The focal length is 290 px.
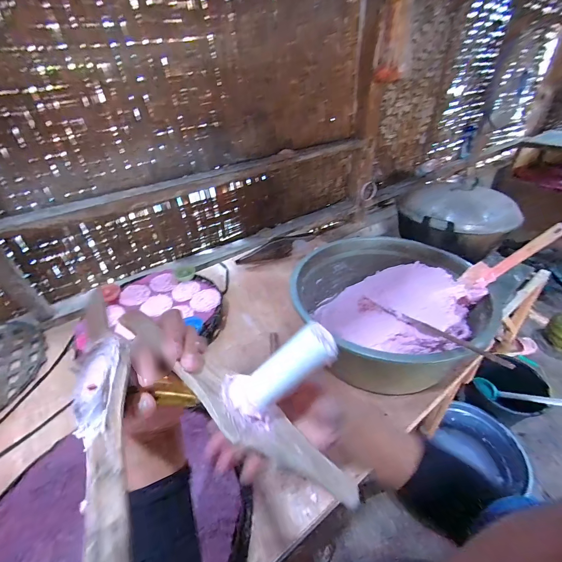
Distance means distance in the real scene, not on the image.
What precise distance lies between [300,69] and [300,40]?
0.07 metres

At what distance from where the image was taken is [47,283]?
0.87 meters

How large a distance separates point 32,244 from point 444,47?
167.2cm

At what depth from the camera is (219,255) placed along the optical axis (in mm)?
1061

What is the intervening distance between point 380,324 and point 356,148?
0.91m

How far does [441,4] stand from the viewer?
3.542 feet

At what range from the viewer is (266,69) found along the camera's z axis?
92.9 cm

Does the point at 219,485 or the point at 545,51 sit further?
the point at 545,51

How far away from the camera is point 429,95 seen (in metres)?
1.31

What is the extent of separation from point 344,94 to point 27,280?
1.20 m

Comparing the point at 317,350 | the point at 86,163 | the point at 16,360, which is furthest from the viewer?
the point at 86,163

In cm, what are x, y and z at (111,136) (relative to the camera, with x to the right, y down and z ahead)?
(-47.7, -40.8, 81.3)

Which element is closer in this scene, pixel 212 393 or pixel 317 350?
pixel 317 350

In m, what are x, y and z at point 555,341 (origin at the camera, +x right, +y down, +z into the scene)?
(1.370, 0.301, 1.441)

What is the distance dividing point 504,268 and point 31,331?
1.12 metres

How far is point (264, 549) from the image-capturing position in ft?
1.33

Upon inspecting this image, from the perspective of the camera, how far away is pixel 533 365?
124.2 cm

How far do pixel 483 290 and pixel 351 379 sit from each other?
321mm

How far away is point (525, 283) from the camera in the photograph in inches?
47.85

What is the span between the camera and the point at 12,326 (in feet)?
2.56

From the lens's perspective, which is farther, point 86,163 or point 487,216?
point 487,216

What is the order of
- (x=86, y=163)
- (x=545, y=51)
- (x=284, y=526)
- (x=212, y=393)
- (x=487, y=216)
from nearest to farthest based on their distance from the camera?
(x=212, y=393)
(x=284, y=526)
(x=86, y=163)
(x=487, y=216)
(x=545, y=51)

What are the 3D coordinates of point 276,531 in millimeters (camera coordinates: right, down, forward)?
(-7, 371, 428)
